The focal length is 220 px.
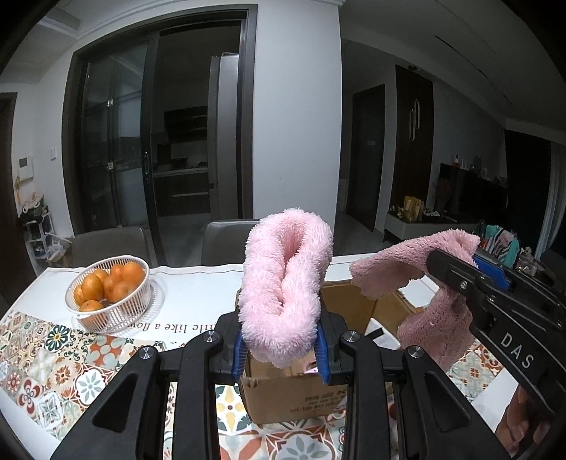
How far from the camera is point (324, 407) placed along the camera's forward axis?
0.21 m

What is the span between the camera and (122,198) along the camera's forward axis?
1299 mm

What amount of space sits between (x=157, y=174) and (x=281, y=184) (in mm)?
2497

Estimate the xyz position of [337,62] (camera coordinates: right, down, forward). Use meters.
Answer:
(0.380, -1.192, 1.055)

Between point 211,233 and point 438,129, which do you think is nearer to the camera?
point 211,233

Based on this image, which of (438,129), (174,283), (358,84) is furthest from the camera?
(358,84)

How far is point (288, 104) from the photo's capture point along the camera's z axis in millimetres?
1151

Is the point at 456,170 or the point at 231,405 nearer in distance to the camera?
the point at 231,405

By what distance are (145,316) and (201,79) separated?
11.357ft

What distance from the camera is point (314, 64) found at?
105.1 centimetres

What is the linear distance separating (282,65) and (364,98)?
2194 millimetres

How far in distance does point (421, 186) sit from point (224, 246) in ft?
8.84

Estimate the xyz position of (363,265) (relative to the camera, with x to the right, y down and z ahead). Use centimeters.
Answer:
(6.5, 1.9, 16.1)

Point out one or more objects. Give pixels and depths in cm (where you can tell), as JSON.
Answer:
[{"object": "fluffy pink sock", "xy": [287, 283], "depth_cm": 9.8}, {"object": "open box", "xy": [283, 392], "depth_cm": 17.7}, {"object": "fruit basket", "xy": [110, 293], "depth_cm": 38.9}, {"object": "tablecloth", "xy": [41, 361]}]

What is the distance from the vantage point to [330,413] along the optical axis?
23.4 cm

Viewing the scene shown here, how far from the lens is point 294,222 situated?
0.399ft

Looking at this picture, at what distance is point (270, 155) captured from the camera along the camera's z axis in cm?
127.2

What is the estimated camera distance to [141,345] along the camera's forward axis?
329mm
